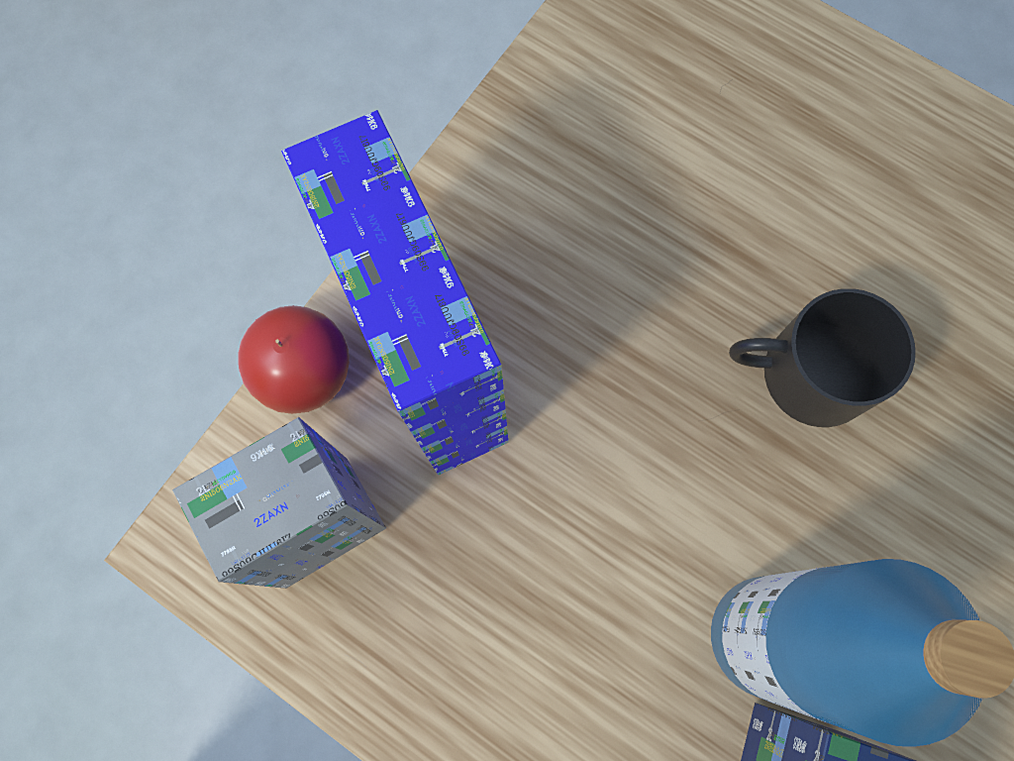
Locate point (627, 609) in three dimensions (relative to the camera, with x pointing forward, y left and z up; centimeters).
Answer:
(66.3, -9.0, -17.2)

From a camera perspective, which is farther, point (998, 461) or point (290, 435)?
point (998, 461)

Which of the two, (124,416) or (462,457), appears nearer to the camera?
(462,457)

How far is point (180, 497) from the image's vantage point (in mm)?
534

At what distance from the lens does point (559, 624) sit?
66.1 centimetres

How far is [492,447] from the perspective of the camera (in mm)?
684

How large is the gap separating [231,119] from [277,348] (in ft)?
3.716

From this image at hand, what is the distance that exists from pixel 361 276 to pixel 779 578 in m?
0.320

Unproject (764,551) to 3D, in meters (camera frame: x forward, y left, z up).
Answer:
(0.672, -0.197, -0.130)

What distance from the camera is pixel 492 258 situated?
29.00 inches

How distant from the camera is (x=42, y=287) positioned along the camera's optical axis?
60.71 inches

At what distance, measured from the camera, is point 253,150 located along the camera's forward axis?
1602 millimetres

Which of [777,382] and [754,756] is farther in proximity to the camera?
[777,382]

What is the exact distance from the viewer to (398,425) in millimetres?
702

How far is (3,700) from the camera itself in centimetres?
136.9

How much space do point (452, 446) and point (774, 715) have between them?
28.2 centimetres

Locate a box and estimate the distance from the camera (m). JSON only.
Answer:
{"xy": [278, 508], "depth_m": 0.531}
